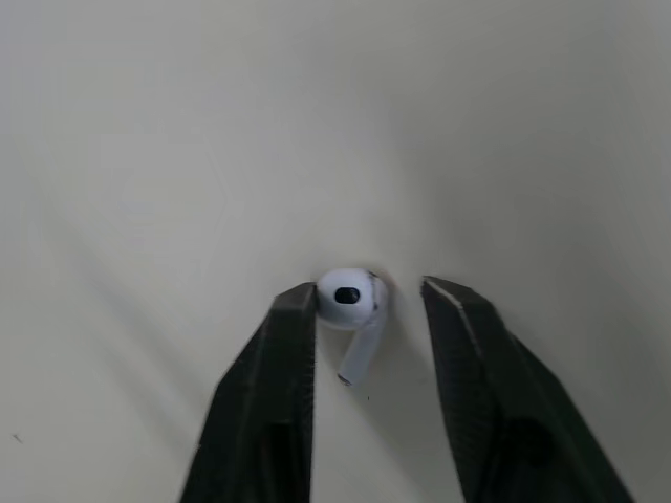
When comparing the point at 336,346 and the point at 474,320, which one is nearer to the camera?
the point at 474,320

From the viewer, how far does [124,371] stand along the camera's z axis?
0.422 ft

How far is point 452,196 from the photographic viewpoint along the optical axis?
0.095 meters

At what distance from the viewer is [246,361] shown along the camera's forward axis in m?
0.072

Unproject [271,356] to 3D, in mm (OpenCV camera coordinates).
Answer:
(-12, 18, 71)

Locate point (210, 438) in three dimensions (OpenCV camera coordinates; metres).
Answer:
(-0.020, 0.028, 0.062)

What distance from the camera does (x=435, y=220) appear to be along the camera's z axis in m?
0.097

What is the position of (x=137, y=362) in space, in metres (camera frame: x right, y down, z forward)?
(-0.062, 0.033, 0.126)

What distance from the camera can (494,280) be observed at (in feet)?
0.320

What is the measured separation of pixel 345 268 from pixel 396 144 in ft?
0.106

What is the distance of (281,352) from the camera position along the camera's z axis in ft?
0.236

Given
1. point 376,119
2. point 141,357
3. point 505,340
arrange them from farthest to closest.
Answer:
point 141,357
point 376,119
point 505,340

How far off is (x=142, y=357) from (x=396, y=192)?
9.2 cm

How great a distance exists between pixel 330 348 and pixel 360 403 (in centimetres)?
1.7

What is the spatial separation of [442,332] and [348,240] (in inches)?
1.30

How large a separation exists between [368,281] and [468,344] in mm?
34

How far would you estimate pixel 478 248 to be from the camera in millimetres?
97

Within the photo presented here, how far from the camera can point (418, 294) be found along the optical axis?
0.102 meters

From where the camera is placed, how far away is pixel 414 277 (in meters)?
0.101

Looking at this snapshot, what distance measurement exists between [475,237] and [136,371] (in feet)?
0.356

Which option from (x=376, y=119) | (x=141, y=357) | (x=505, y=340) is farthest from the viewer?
(x=141, y=357)

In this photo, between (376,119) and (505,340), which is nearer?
(505,340)
